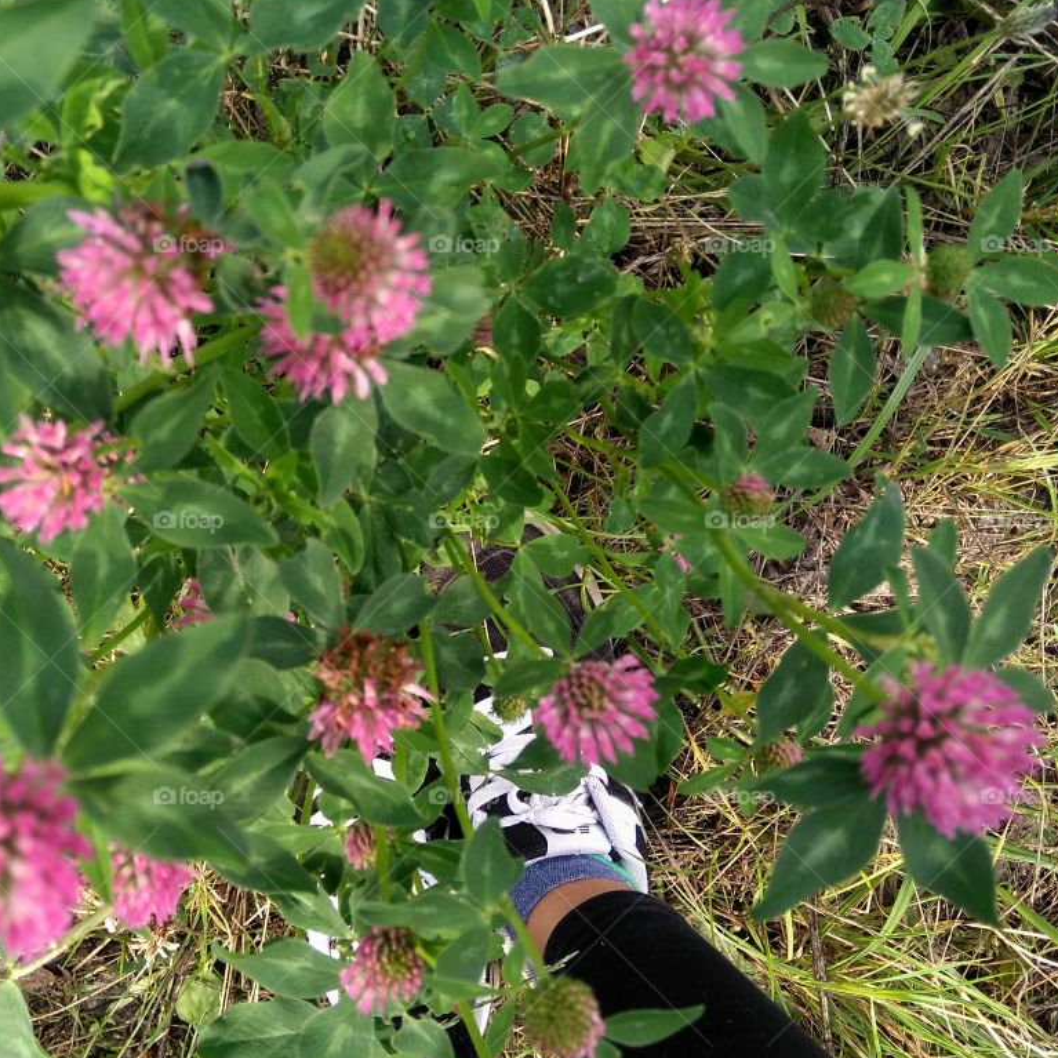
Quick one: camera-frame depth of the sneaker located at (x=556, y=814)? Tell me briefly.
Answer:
It's 84.1 cm away.
